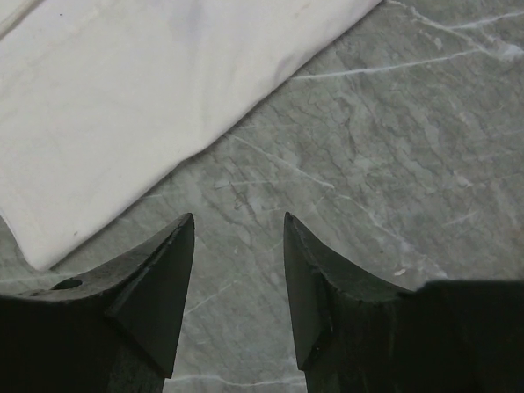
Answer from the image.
**How far is the cloth at [79, 118] from my fingertips? Tell me briefly.**
The gap from the gripper tips to the cloth at [79, 118] is around 0.175 meters.

